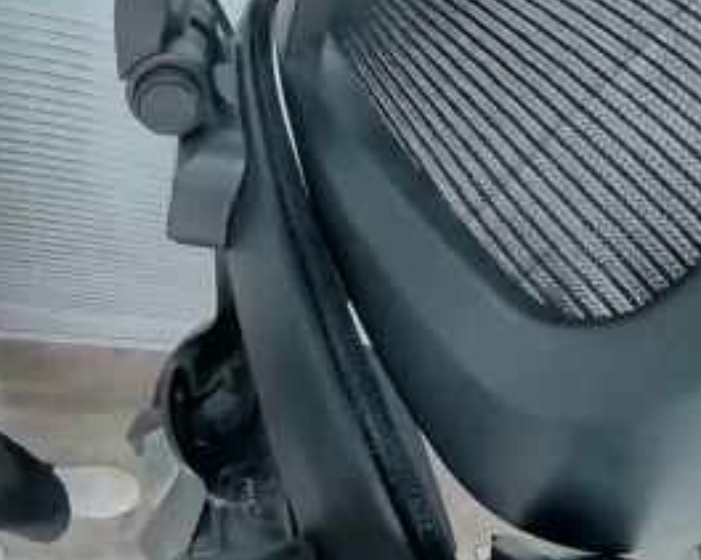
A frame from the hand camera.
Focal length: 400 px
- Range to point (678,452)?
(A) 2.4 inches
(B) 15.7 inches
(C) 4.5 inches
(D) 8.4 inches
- (A)
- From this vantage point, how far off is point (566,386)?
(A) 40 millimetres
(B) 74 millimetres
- (B)
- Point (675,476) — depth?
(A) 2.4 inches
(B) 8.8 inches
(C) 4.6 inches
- (A)
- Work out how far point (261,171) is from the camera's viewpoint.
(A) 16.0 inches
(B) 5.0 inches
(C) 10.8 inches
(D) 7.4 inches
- (B)
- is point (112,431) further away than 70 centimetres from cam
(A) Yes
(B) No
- (A)
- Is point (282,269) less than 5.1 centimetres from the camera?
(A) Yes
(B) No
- (B)
